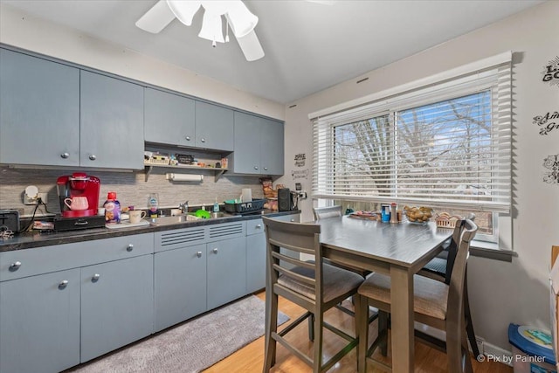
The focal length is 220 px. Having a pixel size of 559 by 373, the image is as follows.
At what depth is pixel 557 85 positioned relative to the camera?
4.71 feet

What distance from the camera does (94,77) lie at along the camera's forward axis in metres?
1.83

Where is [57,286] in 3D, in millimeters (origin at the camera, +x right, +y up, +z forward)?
(-1428, -640, 1440)

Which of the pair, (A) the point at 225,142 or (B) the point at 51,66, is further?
(A) the point at 225,142

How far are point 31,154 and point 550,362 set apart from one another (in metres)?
3.51

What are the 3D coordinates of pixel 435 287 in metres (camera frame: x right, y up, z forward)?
(0.90, -0.58, 1.29)

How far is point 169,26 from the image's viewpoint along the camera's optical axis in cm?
173

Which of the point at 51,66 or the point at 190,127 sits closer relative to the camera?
the point at 51,66

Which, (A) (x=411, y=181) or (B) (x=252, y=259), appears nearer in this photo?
(A) (x=411, y=181)

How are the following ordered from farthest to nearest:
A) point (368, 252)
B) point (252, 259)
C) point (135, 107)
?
point (252, 259)
point (135, 107)
point (368, 252)

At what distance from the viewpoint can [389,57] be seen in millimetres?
2105

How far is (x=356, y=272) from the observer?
1831mm

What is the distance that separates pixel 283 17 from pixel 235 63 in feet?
2.55

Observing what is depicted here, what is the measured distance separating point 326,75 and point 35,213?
2.91 metres

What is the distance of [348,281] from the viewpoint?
138 cm

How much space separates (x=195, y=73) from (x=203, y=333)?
2532mm

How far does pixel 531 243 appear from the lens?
151cm

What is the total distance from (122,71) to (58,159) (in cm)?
90

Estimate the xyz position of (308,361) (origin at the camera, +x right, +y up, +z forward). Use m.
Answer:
(0.16, -0.98, 1.25)

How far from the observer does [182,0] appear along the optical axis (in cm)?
119

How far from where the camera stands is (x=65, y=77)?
1.71 metres

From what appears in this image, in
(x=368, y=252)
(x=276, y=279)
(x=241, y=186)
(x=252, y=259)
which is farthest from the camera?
(x=241, y=186)

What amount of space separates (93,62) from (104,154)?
2.44ft
